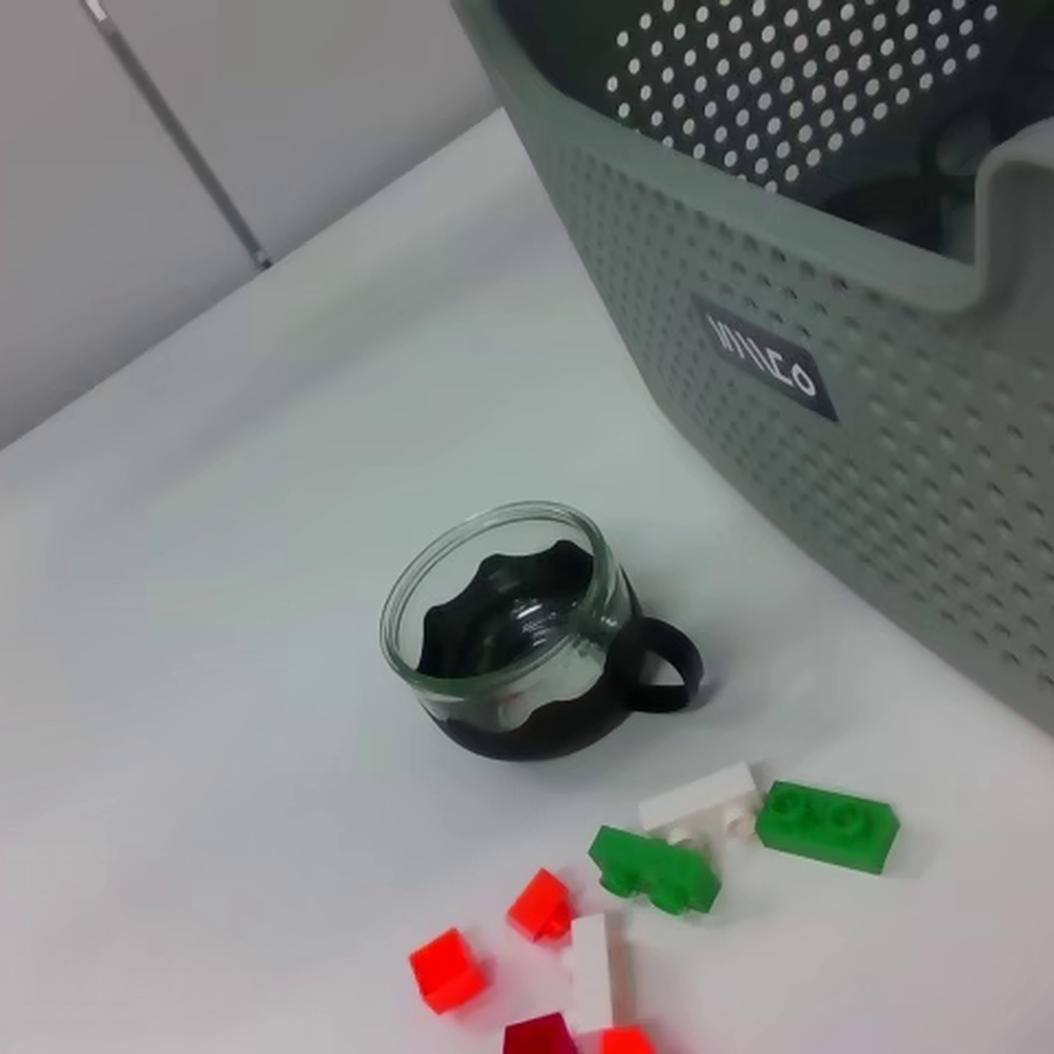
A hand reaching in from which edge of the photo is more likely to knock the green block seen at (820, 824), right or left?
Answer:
Right.
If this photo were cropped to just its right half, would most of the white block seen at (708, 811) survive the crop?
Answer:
Yes.
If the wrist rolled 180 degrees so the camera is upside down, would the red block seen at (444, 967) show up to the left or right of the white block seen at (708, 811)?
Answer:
Right.
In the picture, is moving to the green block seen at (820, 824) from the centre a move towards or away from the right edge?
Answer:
Towards.
